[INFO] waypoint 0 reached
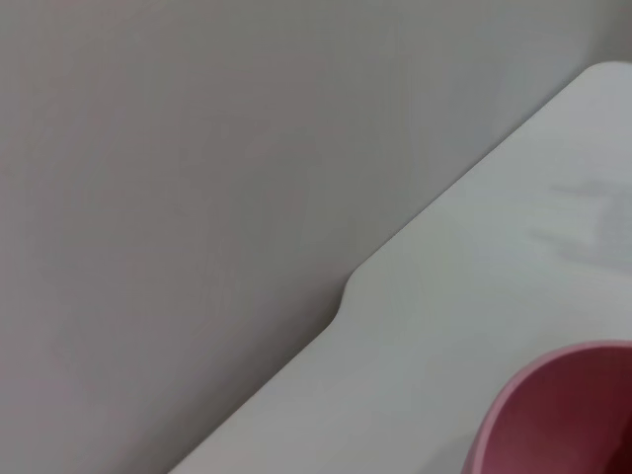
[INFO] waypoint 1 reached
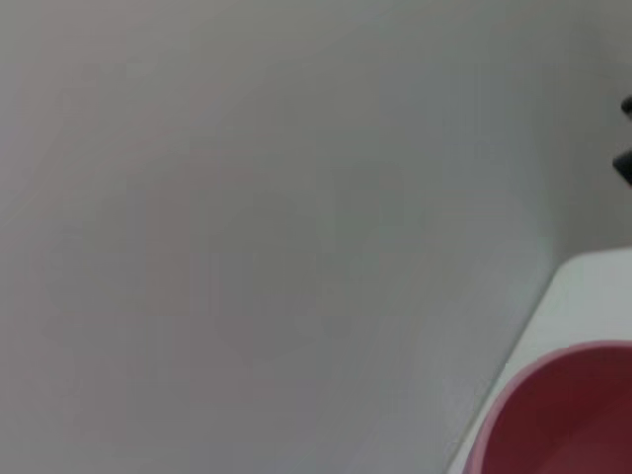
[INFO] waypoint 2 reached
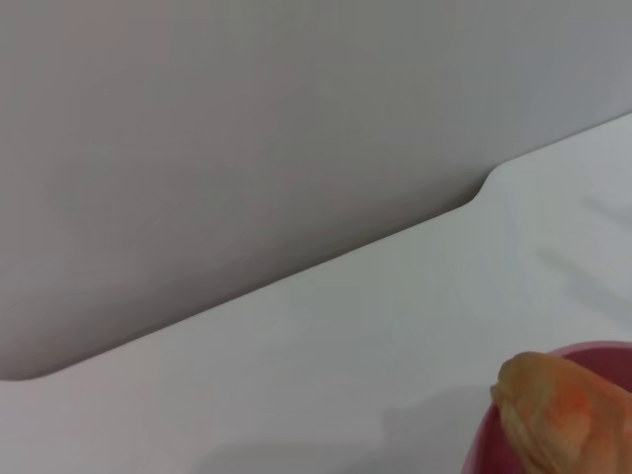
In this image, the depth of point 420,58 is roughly 362 mm.
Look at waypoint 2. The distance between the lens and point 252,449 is 320 mm.
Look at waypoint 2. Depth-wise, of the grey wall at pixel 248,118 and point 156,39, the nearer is point 156,39.
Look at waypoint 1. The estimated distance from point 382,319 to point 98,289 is 224 mm.
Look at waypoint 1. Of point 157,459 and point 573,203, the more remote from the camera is point 573,203.
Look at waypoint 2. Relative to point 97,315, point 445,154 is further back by 63 mm.
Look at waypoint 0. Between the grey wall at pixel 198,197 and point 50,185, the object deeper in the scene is the grey wall at pixel 198,197.
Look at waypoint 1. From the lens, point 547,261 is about 642 mm away.
